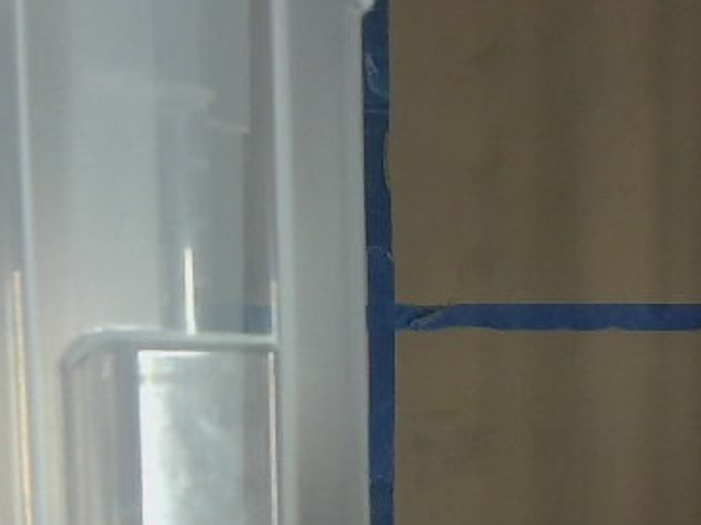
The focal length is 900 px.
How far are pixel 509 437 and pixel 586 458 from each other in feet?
0.10

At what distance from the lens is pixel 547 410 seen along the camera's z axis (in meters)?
0.33

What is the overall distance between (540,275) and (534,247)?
11mm

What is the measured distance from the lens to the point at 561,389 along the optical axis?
32.8 cm

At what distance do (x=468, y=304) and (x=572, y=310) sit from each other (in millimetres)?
39

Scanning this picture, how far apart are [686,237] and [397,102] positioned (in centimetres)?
11.7

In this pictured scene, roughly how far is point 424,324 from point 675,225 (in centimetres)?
9.9

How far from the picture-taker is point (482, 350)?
0.33 meters

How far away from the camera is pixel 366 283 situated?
0.33 m

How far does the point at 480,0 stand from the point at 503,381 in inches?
5.52

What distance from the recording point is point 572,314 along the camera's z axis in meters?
0.33

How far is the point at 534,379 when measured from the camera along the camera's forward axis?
12.94 inches

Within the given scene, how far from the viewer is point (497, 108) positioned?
1.060 feet

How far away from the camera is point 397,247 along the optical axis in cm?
33.1

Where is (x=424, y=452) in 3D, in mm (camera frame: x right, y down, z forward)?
(28, 72, 336)

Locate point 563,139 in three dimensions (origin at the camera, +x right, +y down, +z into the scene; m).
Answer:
(0.077, -0.045, 0.321)

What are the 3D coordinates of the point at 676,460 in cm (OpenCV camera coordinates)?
(12.1, 7.4, 32.4)

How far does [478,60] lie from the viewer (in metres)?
0.32
